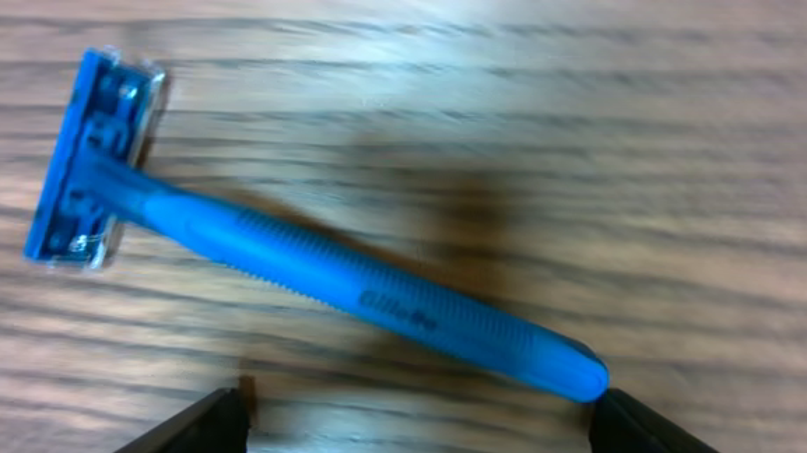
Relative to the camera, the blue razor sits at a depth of 8.8 centimetres.
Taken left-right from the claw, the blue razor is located 6.1 centimetres to the left.
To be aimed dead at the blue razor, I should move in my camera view up.
